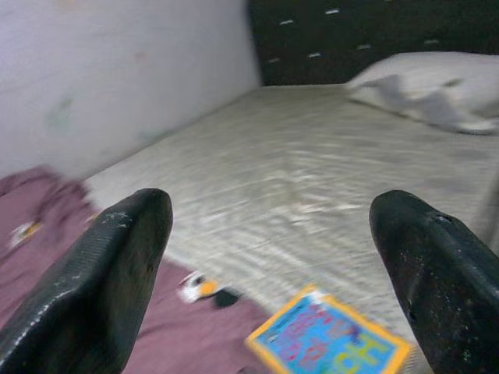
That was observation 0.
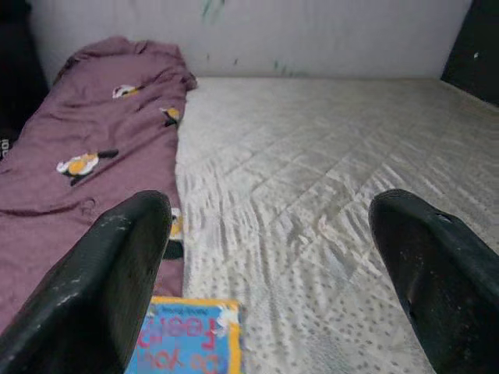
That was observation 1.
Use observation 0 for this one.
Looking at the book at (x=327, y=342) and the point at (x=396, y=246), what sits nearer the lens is the point at (x=396, y=246).
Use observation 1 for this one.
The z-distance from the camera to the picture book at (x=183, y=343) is 16.9 inches.
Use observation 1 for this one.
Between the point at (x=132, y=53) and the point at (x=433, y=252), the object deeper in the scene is the point at (x=132, y=53).
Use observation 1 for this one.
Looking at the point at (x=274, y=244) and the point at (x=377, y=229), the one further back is the point at (x=274, y=244).
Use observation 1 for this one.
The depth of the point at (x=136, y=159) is 30.7 inches.
